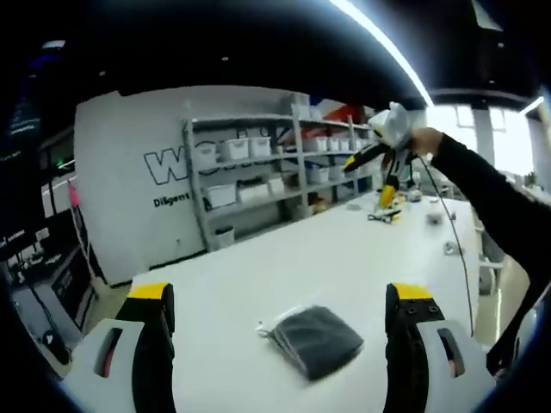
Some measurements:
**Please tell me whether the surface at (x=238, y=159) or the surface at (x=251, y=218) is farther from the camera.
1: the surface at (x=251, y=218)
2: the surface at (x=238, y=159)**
1

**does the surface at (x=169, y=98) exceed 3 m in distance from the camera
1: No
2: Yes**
1

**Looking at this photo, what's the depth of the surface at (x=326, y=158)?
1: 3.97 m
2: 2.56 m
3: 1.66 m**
1

